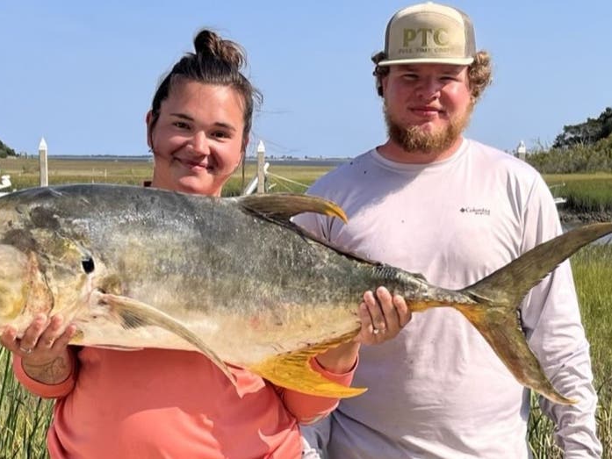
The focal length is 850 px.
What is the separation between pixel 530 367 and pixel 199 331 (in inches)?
44.2

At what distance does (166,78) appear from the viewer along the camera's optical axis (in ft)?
8.85

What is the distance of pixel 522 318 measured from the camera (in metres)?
3.28

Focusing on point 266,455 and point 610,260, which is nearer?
point 266,455

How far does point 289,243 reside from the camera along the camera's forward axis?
253 centimetres

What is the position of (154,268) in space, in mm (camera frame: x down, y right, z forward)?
(103, -404, 2248)

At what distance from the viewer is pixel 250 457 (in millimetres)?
2376

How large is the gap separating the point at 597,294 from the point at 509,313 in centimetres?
881

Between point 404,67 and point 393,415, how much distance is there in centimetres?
134

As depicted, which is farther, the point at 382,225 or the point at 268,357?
the point at 382,225

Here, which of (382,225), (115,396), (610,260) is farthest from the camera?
(610,260)

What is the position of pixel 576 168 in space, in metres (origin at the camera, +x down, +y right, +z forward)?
(-3.61, 16.12, 50.88)

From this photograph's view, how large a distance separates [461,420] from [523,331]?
1.50ft

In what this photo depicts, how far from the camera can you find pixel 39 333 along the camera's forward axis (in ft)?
7.02

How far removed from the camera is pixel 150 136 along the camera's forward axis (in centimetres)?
272

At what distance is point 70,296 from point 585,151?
5450cm

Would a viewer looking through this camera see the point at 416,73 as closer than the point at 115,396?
No

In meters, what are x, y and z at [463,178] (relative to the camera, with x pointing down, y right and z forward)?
(-0.20, 0.60, 3.26)

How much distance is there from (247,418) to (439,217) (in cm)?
118

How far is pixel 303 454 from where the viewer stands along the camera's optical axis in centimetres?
305

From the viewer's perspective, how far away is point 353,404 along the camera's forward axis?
323cm

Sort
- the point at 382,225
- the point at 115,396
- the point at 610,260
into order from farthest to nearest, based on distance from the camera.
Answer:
the point at 610,260 → the point at 382,225 → the point at 115,396

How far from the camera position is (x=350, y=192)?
3.33 m
